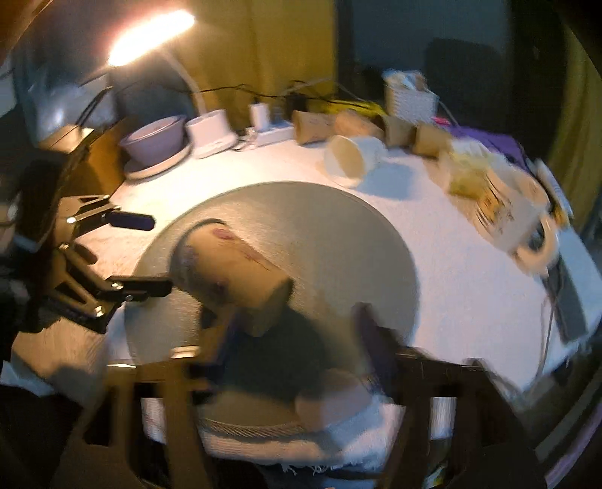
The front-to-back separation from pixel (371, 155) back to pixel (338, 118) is 3.9 inches.
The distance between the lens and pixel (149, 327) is 7.3 inches.
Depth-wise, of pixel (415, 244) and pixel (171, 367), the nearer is pixel (171, 367).
